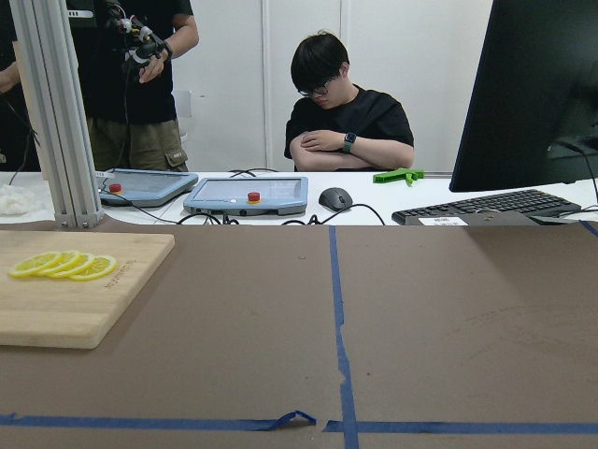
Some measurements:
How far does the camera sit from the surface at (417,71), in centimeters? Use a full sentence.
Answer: The surface at (417,71) appears at a camera distance of 240.6cm.
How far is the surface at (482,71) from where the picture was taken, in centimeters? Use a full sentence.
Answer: The range from the camera to the surface at (482,71) is 63.9cm.
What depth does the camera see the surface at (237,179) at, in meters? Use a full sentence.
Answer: The z-distance from the camera to the surface at (237,179) is 1.193m.
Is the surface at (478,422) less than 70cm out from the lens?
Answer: Yep
